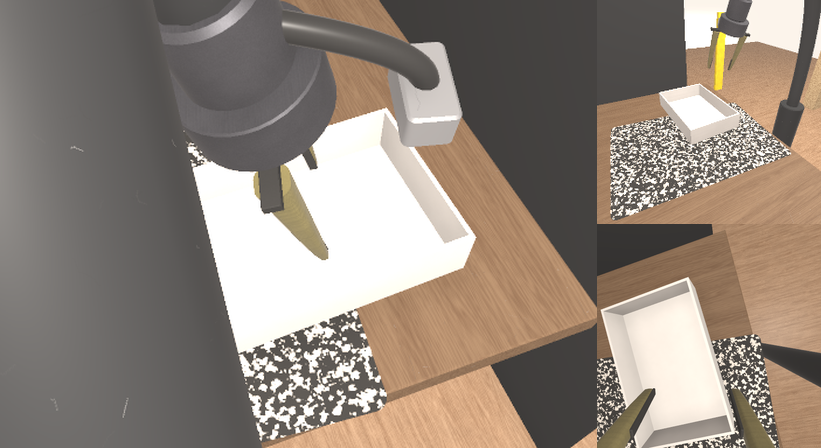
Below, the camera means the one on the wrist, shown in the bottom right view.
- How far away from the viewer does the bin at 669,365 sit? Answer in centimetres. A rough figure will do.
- 29 cm
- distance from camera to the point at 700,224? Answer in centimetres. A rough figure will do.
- 59 cm
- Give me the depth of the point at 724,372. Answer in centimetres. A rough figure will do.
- 28 cm
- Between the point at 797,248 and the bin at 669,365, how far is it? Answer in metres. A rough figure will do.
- 1.38 m
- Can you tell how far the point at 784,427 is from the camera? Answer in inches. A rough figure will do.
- 45 in
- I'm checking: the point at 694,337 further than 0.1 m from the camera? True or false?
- True
